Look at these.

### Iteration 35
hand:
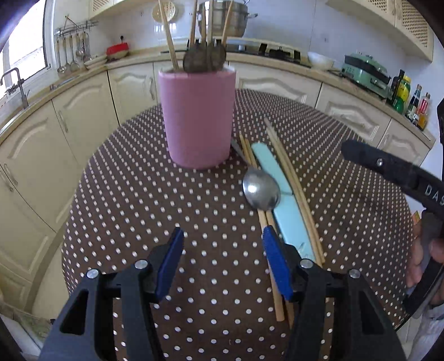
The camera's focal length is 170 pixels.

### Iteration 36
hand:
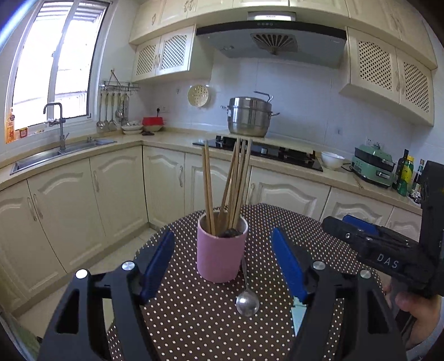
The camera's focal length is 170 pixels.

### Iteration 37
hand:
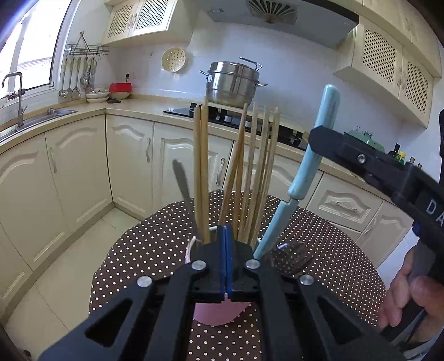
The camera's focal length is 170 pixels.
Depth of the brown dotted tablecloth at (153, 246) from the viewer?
247 millimeters
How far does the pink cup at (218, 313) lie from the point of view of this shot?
138 millimeters
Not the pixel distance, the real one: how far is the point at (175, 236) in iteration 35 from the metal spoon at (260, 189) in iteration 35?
92 millimeters
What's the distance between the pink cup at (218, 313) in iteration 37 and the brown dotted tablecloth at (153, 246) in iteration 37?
155 millimeters
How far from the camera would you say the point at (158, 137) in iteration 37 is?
789 millimeters
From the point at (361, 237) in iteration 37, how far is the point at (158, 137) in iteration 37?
1201 millimeters
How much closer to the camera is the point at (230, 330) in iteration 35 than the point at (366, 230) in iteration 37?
568 millimeters
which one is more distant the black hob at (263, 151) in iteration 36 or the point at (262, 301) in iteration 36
the black hob at (263, 151) in iteration 36
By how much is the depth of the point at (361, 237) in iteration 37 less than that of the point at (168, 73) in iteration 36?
505 millimeters
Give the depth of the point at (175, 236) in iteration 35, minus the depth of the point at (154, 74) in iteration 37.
-1100 millimeters
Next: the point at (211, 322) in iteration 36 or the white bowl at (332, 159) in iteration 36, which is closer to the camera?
the point at (211, 322) in iteration 36
